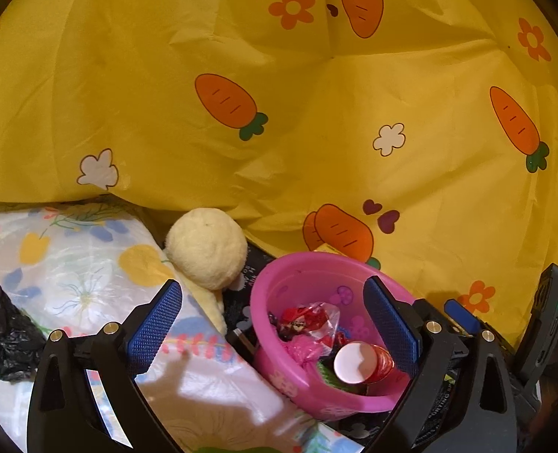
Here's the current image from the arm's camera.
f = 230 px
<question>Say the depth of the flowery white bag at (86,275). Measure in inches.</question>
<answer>About 7.6 inches.</answer>
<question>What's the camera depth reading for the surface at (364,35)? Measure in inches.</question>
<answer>11.5 inches.</answer>
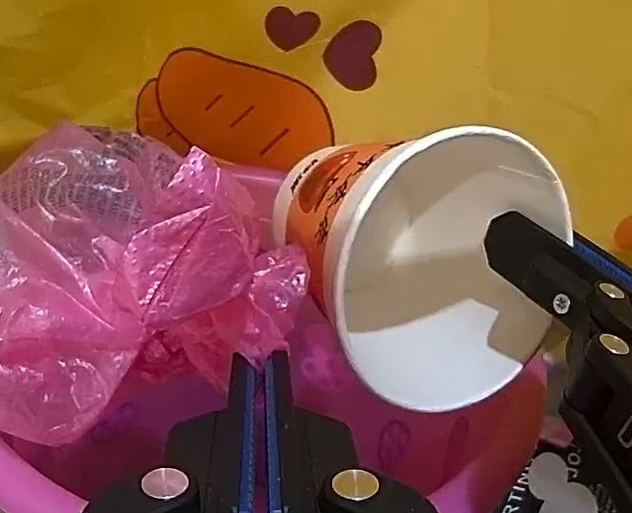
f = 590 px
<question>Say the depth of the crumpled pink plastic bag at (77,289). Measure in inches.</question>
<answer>About 5.0 inches.</answer>
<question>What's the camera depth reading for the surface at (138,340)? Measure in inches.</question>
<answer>4.8 inches.</answer>
